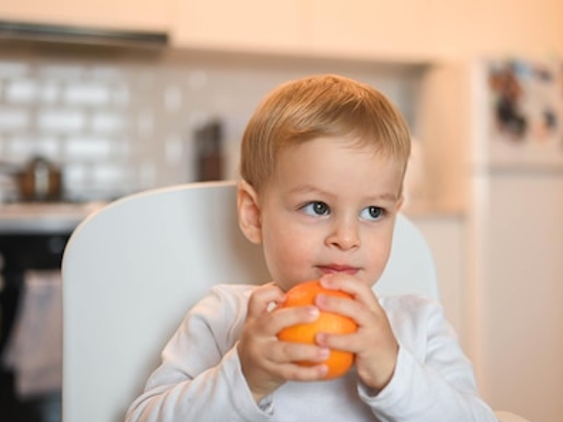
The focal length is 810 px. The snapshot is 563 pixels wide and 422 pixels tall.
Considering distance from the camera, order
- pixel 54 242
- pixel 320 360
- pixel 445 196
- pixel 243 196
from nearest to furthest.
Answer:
pixel 320 360 < pixel 243 196 < pixel 54 242 < pixel 445 196

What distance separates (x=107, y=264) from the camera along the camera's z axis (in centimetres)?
104

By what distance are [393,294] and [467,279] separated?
6.61 ft

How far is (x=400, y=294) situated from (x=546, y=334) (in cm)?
219

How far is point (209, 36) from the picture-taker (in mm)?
3063

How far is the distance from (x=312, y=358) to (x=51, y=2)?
250 centimetres

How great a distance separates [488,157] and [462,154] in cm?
10

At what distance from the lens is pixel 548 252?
3.07 m

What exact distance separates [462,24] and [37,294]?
198cm

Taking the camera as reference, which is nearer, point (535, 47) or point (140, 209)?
point (140, 209)

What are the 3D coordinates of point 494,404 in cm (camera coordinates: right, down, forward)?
(78, 71, 295)

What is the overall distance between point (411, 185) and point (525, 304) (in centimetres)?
63

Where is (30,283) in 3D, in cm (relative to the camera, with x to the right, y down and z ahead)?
(-78, 23, 258)

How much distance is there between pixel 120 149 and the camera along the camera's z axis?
3.33 m

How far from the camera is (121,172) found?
334 cm

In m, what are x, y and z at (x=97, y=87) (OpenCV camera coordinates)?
(-0.74, -0.50, 3.31)

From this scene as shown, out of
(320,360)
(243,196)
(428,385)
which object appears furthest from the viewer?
(243,196)

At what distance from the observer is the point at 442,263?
9.89 feet

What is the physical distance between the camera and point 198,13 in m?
3.04

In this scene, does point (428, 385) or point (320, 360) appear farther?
point (428, 385)

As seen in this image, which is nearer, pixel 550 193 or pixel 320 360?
pixel 320 360

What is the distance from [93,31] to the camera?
2.91 m

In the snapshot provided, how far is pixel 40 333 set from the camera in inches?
101
